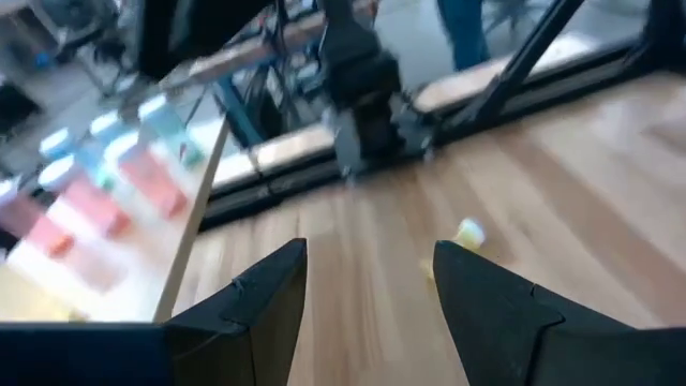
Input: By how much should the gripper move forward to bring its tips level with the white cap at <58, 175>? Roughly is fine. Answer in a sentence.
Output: For the fingertips to be even with the white cap at <58, 175>, the arm must advance 138 millimeters.
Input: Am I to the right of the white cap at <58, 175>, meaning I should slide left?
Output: yes
